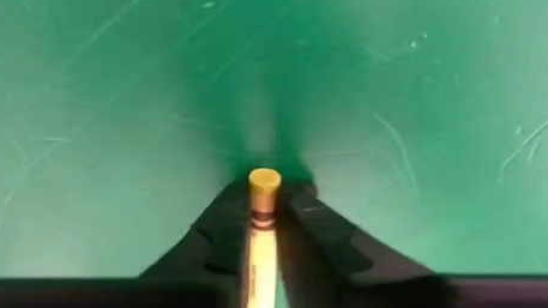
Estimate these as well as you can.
How far does the camera sit from the yellow crayon at pixel (259, 269)?
(A) 2.3 inches (B) 1.3 inches (C) 0.7 inches (D) 4.0 inches
Answer: (D)
distance camera the surface at (151, 229)
(A) 2.7 inches (B) 1.8 inches (C) 4.1 inches (D) 6.1 inches
Answer: (C)
Range to the surface at (90, 59)?
(A) 3.1 inches (B) 1.7 inches
Answer: (A)
